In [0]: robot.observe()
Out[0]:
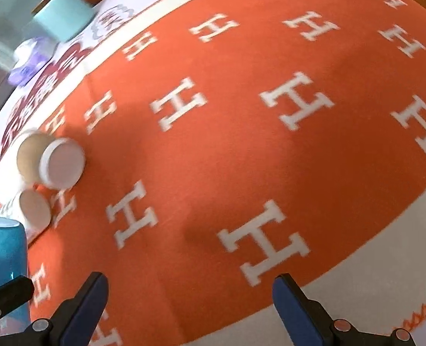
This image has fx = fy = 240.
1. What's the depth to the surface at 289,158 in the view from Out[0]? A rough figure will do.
18 centimetres
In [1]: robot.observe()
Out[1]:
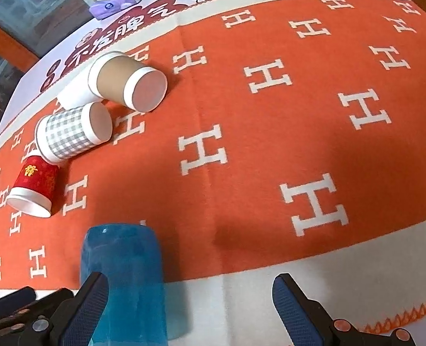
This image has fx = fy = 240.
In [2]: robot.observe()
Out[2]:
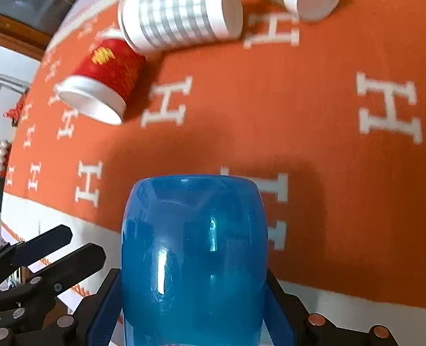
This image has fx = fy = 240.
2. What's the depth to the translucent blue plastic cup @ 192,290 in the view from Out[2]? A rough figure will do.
8 centimetres
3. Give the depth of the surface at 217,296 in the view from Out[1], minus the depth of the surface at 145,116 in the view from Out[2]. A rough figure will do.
-3 centimetres
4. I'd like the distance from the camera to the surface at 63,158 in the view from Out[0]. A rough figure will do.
22 centimetres
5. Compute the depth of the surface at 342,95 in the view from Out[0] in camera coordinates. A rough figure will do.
18 centimetres
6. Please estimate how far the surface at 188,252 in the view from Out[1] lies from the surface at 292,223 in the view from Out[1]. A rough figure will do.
9 centimetres
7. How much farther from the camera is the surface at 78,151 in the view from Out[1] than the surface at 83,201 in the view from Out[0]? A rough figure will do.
4 centimetres
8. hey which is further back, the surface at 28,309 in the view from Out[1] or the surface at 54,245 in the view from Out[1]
The surface at 54,245 in the view from Out[1]
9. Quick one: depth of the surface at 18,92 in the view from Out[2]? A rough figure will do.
117 centimetres
